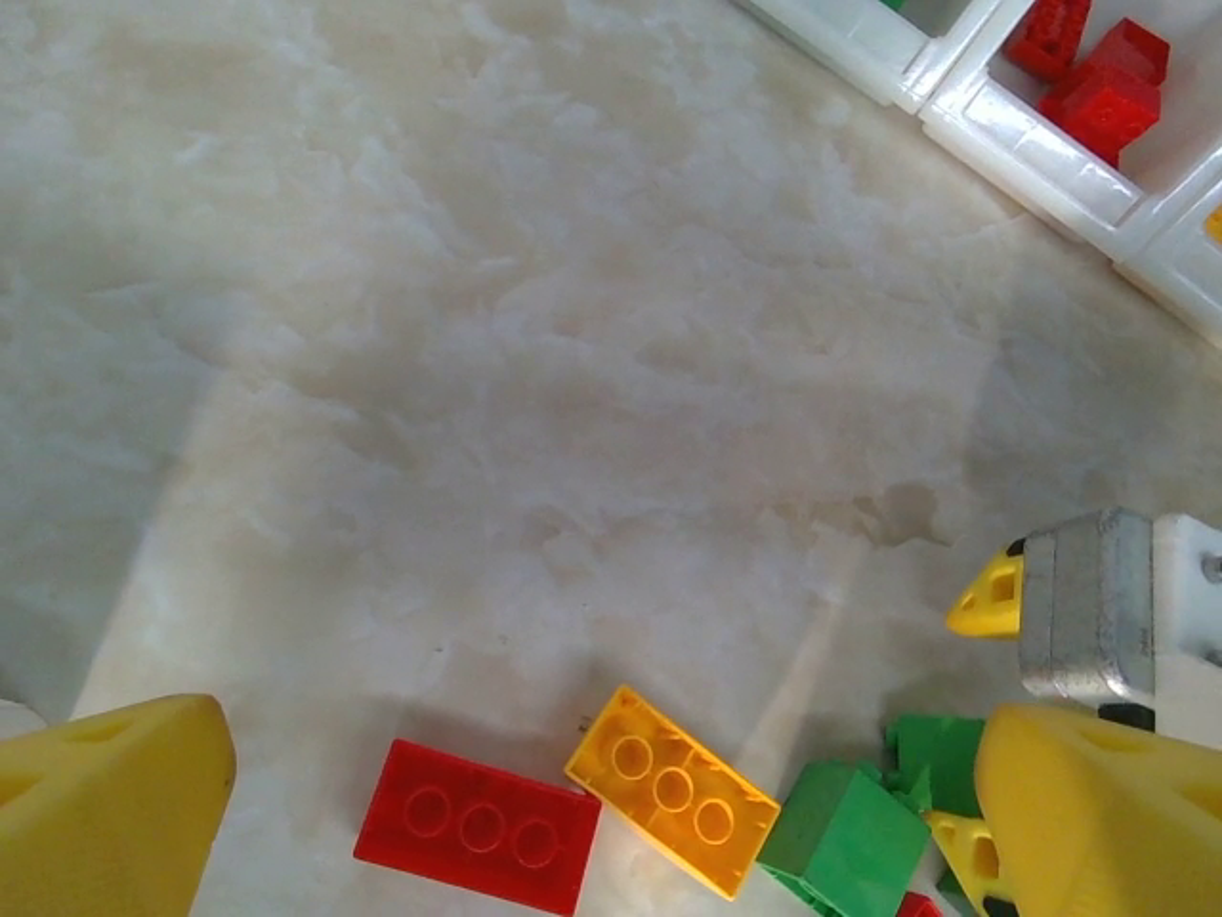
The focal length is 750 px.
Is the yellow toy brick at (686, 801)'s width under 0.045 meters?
yes

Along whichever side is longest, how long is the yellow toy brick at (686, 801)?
0.06 meters

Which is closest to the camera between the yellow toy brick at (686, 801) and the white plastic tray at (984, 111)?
the yellow toy brick

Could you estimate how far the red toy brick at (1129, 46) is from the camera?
0.39 meters

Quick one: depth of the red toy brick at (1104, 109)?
0.34 meters

